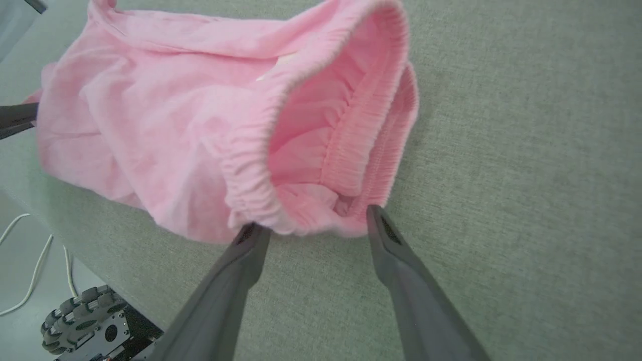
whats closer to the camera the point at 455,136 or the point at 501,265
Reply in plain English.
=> The point at 501,265 is nearer.
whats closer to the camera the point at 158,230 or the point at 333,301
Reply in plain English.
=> The point at 333,301 is nearer.
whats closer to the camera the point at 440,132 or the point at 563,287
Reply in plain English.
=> The point at 563,287 is nearer.
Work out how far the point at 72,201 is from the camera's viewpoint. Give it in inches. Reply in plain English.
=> Looks like 8.8 inches.
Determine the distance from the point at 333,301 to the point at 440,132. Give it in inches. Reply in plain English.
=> The distance is about 4.4 inches.
